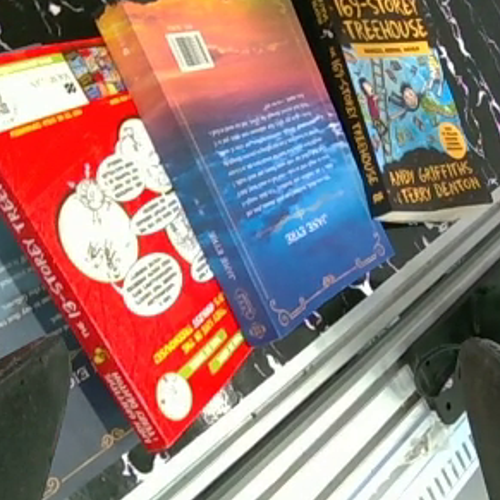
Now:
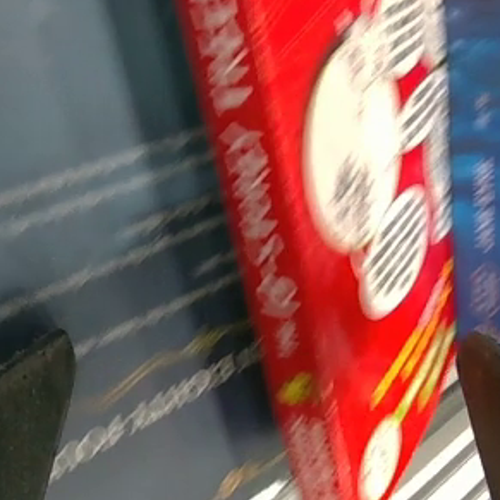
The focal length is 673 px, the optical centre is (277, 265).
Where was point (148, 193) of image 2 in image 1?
[12, 286]
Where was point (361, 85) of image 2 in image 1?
[94, 208]
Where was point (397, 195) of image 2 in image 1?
[142, 256]
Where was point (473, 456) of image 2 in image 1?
[337, 438]
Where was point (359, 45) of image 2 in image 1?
[87, 191]
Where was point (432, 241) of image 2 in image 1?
[191, 280]
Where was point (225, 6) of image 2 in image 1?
[2, 193]
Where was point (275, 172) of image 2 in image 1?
[46, 253]
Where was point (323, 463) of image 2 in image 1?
[129, 396]
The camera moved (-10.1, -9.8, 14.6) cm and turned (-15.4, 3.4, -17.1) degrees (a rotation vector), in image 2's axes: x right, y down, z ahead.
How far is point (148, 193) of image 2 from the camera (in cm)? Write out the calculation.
Same point in image 1: (12, 286)
Lens distortion: small
Without the rotation = (12, 286) rotated by (15.4, -3.4, 17.1) degrees = (-14, 10)
Shift in y = 10 - 193 = -183 px
Pixels from centre = 10 - 265 = -255 px
Depth = (focal length · move down - pixels from centre · move ahead) / shift = (673 · (-9.8) - (-255) · 14.6) / (-183) = (-6595.4 - (-3723)) / (-183) = -2872.4 / (-183) = 15.7 cm
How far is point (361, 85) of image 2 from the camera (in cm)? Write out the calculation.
Same point in image 1: (94, 208)
Lens distortion: small
Without the rotation = (94, 208) rotated by (15.4, -3.4, 17.1) degrees = (91, -48)
Shift in x = 91 - 361 = -270 px
Pixels from centre = 91 - 277 = -186 px
Depth = (focal length · move right - pixels from centre · move ahead) / shift = (673 · (-10.1) - (-186) · 14.6) / (-270) = (-6797.3 - (-2715.6)) / (-270) = -4081.7 / (-270) = 15.1 cm
